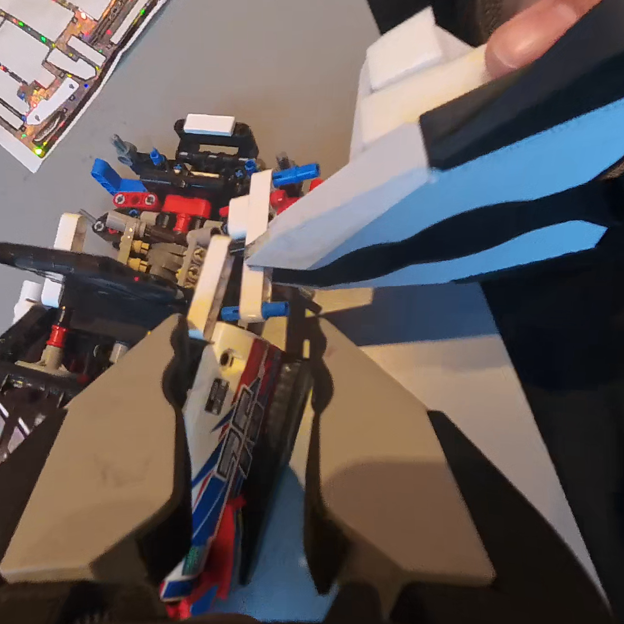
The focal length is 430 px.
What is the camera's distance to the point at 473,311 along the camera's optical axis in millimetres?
189

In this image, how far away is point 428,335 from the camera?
18.8 centimetres

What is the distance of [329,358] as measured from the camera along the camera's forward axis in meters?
0.11

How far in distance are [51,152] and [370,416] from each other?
0.838 feet

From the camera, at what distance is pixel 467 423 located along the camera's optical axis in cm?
17.6

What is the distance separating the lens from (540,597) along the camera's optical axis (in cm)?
6.0

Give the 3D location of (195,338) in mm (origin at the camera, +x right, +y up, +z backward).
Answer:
(-43, -11, -150)

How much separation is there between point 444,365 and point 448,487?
11.2 cm

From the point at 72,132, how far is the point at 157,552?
26.1 cm

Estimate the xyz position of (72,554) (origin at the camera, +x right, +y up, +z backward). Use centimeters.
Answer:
(-3.6, -3.7, -5.6)

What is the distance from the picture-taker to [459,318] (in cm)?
18.9

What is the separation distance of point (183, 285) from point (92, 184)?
4.53 inches

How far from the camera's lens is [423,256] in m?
0.14

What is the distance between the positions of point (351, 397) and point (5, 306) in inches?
8.70

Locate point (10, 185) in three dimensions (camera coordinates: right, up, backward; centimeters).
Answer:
(-18.2, 7.5, -24.3)

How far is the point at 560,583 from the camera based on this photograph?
0.06m

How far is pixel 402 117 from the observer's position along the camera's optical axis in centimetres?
12.0
